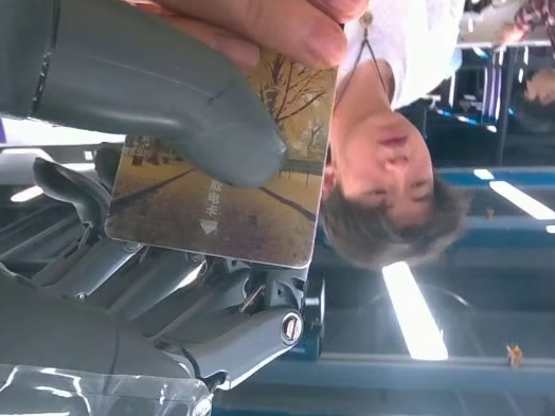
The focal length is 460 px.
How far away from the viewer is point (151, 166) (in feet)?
0.404

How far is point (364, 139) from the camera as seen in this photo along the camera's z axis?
637 millimetres

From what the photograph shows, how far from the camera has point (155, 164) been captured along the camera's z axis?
123mm

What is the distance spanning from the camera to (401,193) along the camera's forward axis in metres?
0.627

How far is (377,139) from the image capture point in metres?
0.630

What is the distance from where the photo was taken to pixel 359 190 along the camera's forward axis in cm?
64.7

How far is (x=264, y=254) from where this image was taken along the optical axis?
12.0 centimetres

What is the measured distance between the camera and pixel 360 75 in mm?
687

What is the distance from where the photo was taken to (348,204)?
660 millimetres

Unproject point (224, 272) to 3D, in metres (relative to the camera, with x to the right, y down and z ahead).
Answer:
(-0.016, 0.019, 0.132)
